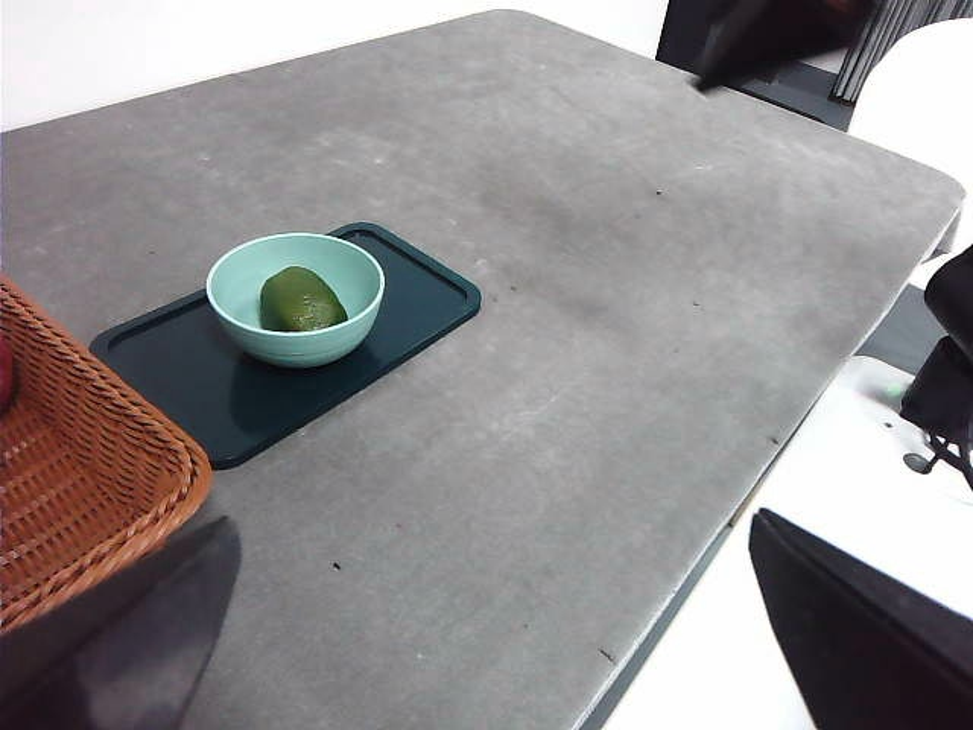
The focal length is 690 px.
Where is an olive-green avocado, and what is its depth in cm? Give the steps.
Pixel: (301, 300)
Opposite edges: (260, 298), (336, 298)
Apparent size = 336 - 260 = 76 px
Physical size ~ 5.4 cm
Depth = focal length * physical size / apparent size = 690 * 5.4 / 76 = 49.0 cm
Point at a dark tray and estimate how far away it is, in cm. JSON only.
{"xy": [411, 297], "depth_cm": 58.3}
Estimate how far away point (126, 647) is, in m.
0.091
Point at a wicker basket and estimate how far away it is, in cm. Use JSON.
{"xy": [76, 472], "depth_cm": 41.3}
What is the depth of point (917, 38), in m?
0.965
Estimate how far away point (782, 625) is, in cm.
11.0
